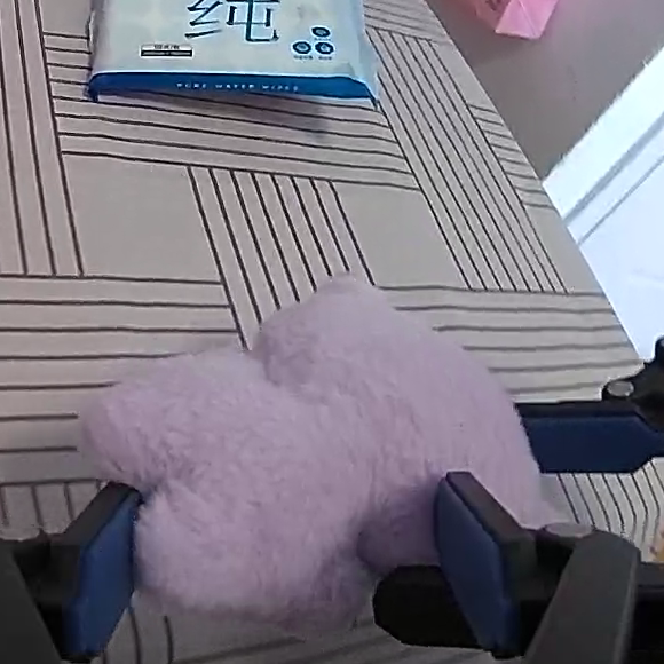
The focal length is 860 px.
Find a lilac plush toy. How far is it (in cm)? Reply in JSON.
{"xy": [284, 471], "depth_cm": 15.2}
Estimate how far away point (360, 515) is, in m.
0.16
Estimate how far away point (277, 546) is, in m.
0.15
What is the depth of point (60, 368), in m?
0.26
